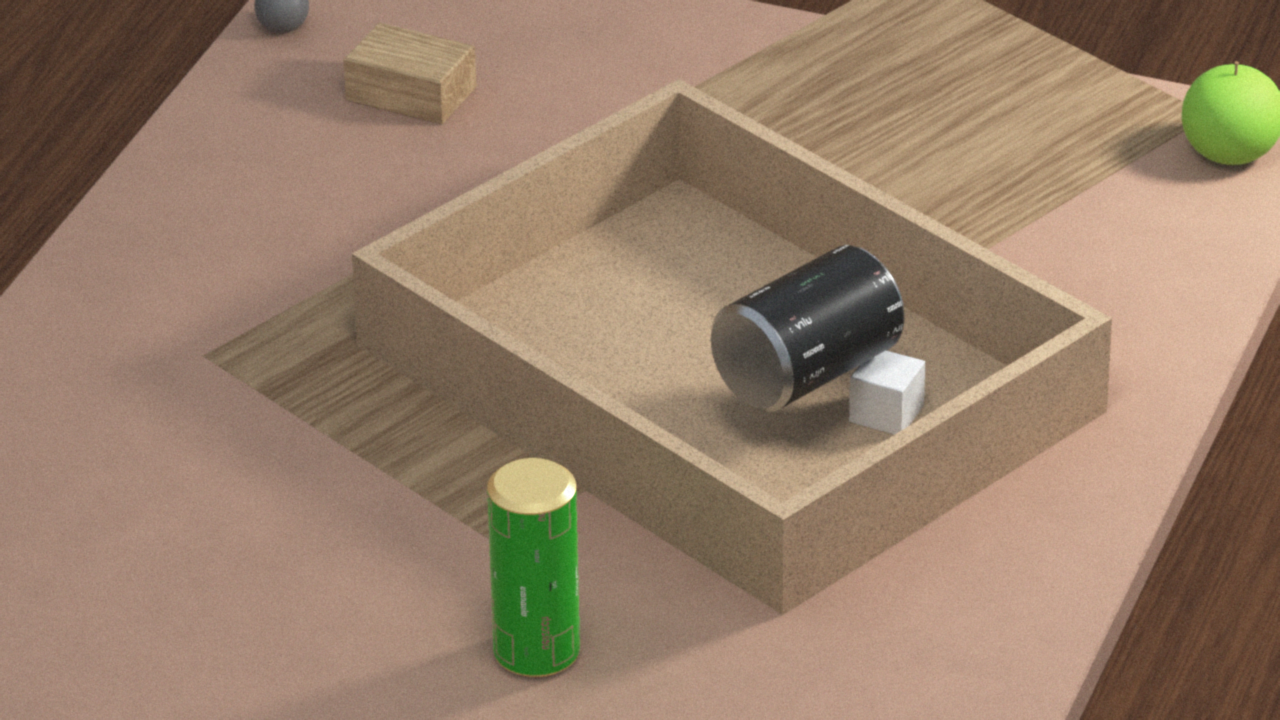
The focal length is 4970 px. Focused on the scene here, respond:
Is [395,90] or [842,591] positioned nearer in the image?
[842,591]

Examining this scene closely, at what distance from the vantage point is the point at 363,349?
3.309 meters

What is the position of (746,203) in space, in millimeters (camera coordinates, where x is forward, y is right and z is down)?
(3418, 73, -108)

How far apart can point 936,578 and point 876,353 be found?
17.3cm

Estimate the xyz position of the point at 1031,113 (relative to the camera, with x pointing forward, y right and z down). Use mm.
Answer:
(3531, 278, -175)

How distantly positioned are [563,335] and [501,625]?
350 mm

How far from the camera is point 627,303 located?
3.344 meters

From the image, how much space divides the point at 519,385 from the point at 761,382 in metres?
0.157

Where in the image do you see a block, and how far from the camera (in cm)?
(410, 73), 351.5 cm

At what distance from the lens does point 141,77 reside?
16.115 feet

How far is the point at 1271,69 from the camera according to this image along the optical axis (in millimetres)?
4900

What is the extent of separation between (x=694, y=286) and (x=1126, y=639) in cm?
95.3

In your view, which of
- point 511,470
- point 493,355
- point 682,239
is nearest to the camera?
point 511,470

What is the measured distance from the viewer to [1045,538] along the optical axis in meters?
3.137

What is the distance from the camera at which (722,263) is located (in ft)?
11.091

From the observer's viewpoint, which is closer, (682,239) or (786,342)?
(786,342)

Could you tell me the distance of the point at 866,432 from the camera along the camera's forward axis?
126.93 inches

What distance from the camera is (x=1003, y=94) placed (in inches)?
139.84
